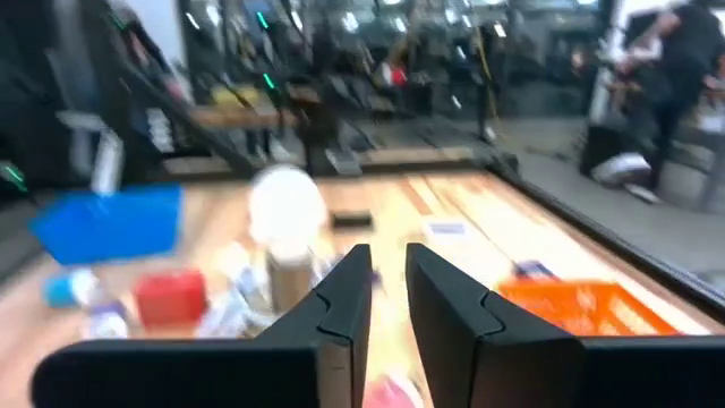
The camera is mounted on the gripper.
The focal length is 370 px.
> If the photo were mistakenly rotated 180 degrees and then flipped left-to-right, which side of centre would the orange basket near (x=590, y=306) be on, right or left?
right
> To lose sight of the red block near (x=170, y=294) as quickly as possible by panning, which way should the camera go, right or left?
right
